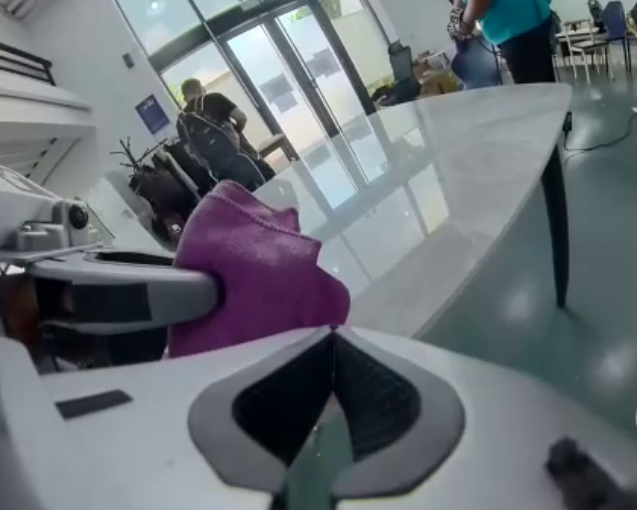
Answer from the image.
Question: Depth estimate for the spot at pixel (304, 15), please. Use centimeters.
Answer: 243.0 centimeters

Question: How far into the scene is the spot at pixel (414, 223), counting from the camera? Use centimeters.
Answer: 20.8 centimeters

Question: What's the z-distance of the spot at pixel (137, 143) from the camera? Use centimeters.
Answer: 238.6 centimeters

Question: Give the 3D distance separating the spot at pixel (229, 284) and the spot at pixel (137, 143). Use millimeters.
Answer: 3568 millimeters

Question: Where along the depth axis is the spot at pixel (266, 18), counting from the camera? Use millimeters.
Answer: 2314 millimeters

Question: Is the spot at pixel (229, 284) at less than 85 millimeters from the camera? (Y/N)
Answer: N

